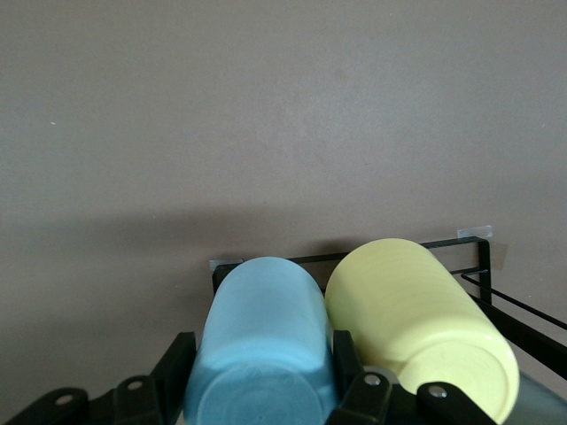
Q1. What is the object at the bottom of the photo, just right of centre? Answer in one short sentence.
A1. It is a pale yellow cup.

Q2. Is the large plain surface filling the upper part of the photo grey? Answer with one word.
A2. Yes

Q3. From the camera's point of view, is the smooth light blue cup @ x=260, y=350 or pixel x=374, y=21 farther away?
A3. pixel x=374, y=21

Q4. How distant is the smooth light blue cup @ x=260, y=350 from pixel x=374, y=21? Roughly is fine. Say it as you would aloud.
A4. twenty-six centimetres

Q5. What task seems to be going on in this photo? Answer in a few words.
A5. Handling cups at a rack

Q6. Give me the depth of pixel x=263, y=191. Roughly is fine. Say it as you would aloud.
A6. twenty-eight centimetres

